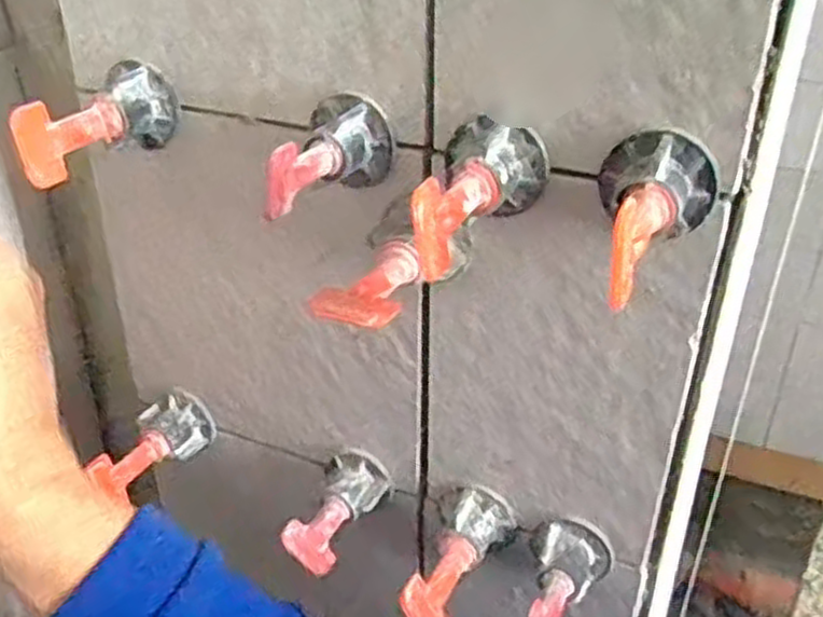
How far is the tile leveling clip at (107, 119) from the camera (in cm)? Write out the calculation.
Endpoints: (16, 151), (176, 93)
Real size ≈ 5.8 cm
Size in the image = √((176 - 16)² + (151 - 93)²) = 170 px
Focal length ≈ 830 px
Distance from the camera = focal length · real size / size in the image = 830 · 5.8 / 170 = 28.3 cm
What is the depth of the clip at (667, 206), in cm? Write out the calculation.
Endpoints: (718, 170), (608, 291)
Real size ≈ 4.3 cm
Size in the image = √((718 - 608)² + (291 - 170)²) = 164 px
Distance from the camera = focal length · real size / size in the image = 830 · 4.3 / 164 = 21.8 cm
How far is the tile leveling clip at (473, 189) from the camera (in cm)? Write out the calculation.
Endpoints: (413, 244), (539, 136)
Real size ≈ 4.7 cm
Size in the image = √((539 - 413)² + (244 - 136)²) = 166 px
Distance from the camera = focal length · real size / size in the image = 830 · 4.7 / 166 = 23.5 cm
